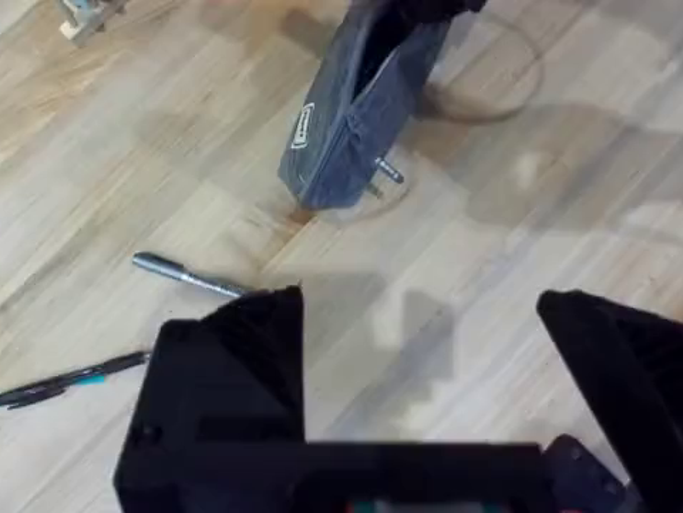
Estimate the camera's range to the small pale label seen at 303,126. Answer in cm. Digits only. 42.2
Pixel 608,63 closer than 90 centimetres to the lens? Yes.
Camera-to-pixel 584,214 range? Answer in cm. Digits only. 49.3
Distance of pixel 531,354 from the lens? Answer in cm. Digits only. 47.2
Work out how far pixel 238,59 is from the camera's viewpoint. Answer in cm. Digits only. 47.3
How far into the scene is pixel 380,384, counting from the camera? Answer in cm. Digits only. 45.5
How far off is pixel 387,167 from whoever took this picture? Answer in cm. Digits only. 46.5
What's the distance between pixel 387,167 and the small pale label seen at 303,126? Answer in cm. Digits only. 8.8
